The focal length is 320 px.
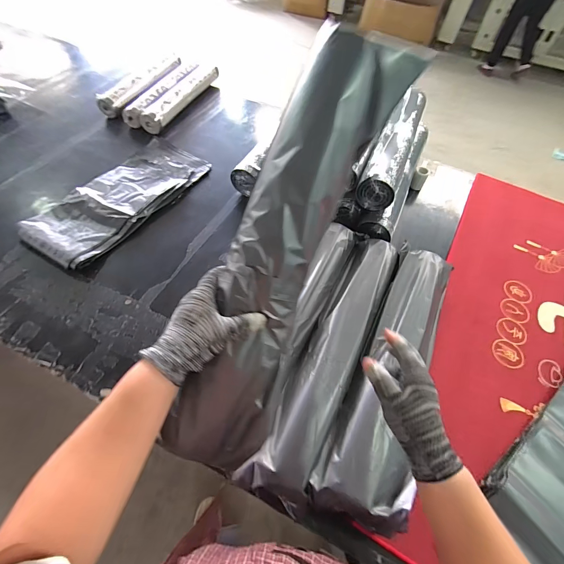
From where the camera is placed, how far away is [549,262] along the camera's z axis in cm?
89.1

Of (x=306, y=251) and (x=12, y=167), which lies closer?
(x=306, y=251)

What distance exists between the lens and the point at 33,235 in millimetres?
790

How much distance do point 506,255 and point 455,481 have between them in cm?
79.5

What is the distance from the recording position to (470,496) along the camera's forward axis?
33.4 cm

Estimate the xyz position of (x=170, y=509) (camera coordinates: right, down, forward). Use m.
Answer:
(-0.428, 0.874, 1.223)

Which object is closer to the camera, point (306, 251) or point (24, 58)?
point (306, 251)

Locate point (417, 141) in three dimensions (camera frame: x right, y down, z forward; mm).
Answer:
(442, -456, 1036)

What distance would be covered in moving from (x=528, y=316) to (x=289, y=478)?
2.338 ft

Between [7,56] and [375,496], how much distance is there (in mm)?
2011

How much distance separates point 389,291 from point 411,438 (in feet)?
1.40

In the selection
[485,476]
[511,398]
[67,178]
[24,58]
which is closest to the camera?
[485,476]

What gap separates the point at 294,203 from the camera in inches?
15.74

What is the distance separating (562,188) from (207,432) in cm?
275.0

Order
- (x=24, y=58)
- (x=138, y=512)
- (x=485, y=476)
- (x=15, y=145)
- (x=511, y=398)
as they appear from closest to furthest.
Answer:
1. (x=485, y=476)
2. (x=511, y=398)
3. (x=15, y=145)
4. (x=138, y=512)
5. (x=24, y=58)

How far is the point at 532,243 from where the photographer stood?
3.060 feet

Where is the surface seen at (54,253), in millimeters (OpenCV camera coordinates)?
(-548, -69, 766)

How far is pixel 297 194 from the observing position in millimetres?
401

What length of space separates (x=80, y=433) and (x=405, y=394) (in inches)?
13.86

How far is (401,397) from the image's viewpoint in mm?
373

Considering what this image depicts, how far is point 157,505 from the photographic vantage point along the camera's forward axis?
1.21 meters

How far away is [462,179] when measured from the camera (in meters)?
1.06

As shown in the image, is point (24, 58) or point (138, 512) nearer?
point (138, 512)
